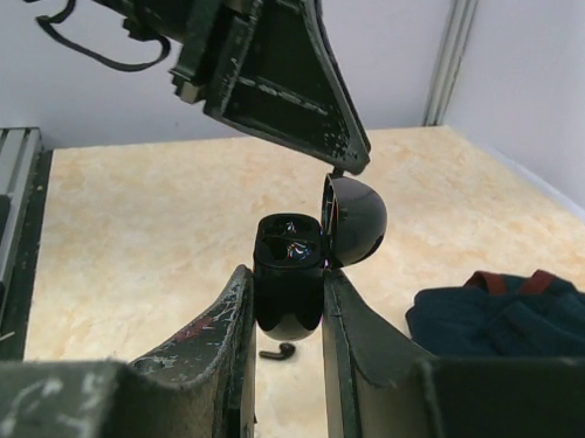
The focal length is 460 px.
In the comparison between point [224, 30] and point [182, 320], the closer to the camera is point [224, 30].
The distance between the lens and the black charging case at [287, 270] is 12.3cm.
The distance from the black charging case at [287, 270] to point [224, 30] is 13.6cm.
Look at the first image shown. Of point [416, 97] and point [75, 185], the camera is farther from point [416, 97].
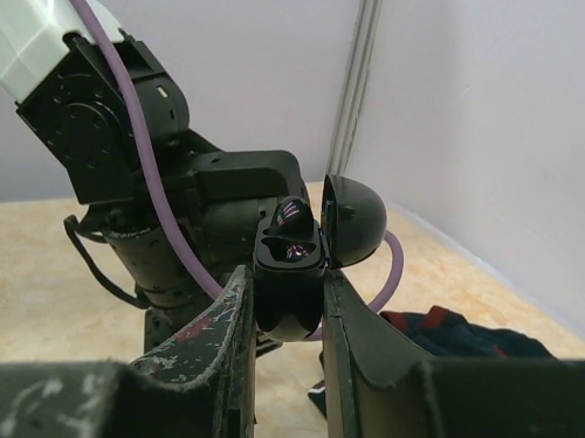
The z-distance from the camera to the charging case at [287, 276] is 12.2cm.
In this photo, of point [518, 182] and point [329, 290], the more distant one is point [518, 182].
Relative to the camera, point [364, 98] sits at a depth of 95.0cm.
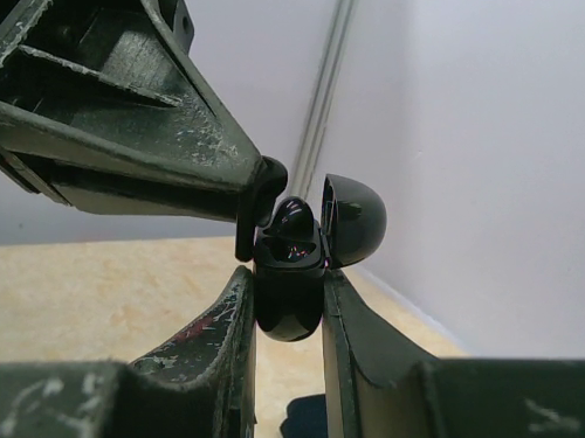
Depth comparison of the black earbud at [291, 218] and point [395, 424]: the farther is the black earbud at [291, 218].
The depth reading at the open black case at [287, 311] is 12.7cm.
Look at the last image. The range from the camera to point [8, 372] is 3.4cm.
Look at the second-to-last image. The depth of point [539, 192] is 64.2cm.
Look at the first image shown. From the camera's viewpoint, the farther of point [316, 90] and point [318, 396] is point [318, 396].
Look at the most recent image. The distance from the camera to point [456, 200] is 72.1cm.
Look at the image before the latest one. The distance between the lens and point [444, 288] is 65.4cm.
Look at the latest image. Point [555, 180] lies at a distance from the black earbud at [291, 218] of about 58.4cm.
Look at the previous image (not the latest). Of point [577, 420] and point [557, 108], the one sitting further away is point [557, 108].
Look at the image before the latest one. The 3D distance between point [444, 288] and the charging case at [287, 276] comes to 58.2cm.
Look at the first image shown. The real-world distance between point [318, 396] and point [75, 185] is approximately 42.9cm.
